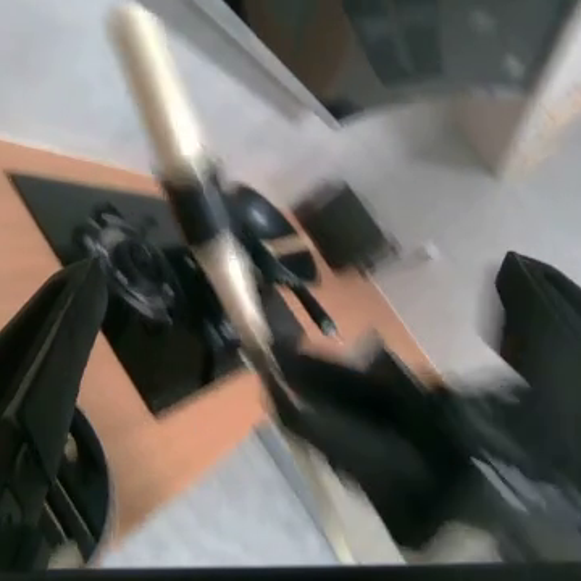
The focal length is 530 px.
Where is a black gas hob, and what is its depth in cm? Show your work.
Position in the image: (165, 328)
Endpoints: (85, 186), (206, 386)
Size in the image = sqrt((206 - 85)^2 + (386 - 186)^2) = 234 px
True size: about 38.0 cm
Depth = focal length * true size / size in the image = 530 * 38.0 / 234 = 86.1 cm
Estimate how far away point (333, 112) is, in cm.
114.8
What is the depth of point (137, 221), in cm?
91.1
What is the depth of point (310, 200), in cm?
185.4
